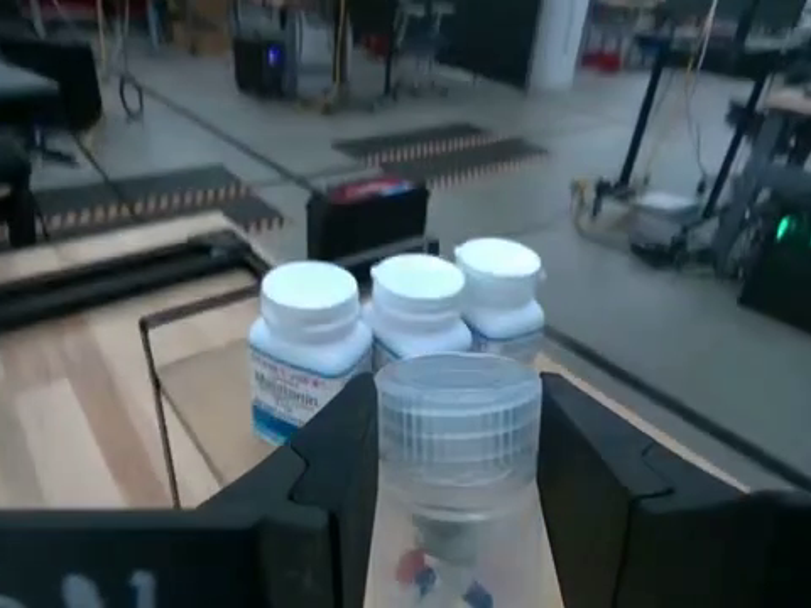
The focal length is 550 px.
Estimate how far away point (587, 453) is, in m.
0.074
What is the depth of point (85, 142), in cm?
343.1
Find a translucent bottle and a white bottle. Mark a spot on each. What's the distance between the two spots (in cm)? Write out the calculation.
Translucent bottle: pixel (458, 534), depth ≈ 10.2 cm
White bottle: pixel (308, 338), depth ≈ 21.8 cm
Gap in the image plane ≈ 5.4 cm
Depth gap = 21.8 - 10.2 = 11.6 cm
Distance = sqrt(gap in the image plane^2 + depth gap^2) = sqrt(5.4^2 + 11.6^2) = 12.8 cm
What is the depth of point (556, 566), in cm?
8.3
